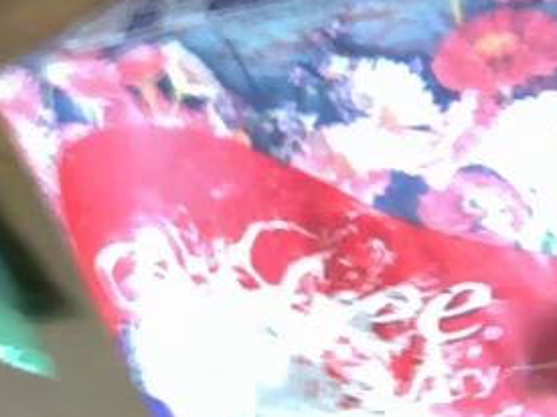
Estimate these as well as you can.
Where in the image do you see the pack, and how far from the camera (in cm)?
(426, 278), 9.9 cm

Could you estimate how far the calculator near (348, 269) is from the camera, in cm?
I can't find the calculator in this picture.

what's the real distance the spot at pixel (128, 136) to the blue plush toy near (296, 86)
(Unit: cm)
I can't answer that: there isn't a blue plush toy in the photo.

